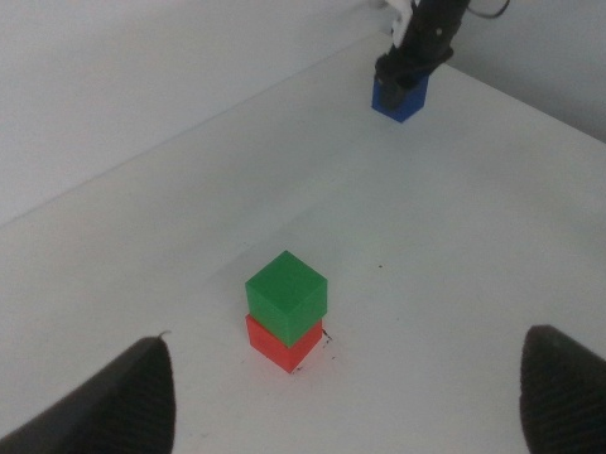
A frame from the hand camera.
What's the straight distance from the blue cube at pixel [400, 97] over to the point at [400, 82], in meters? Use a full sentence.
The Euclidean distance from the blue cube at pixel [400, 97] to the point at [400, 82] measures 0.029 m.
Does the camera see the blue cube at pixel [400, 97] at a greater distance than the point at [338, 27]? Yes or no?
No.
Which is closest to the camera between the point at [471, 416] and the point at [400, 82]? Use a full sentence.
Comparing the point at [471, 416] and the point at [400, 82], the smaller distance from the camera belongs to the point at [471, 416].
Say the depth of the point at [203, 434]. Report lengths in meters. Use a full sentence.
The distance between the camera and the point at [203, 434] comes out to 0.503 m.
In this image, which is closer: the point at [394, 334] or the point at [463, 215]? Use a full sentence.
In the depth comparison of the point at [394, 334] and the point at [463, 215], the closer one is the point at [394, 334].
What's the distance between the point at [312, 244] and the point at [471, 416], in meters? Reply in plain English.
Straight-line distance, the point at [312, 244] to the point at [471, 416]: 0.245 m.
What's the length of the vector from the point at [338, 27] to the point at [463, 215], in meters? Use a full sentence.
The point at [463, 215] lies at a distance from the point at [338, 27] of about 0.377 m.
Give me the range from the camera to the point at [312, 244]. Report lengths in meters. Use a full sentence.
Looking through the camera, the point at [312, 244] is about 0.633 m away.
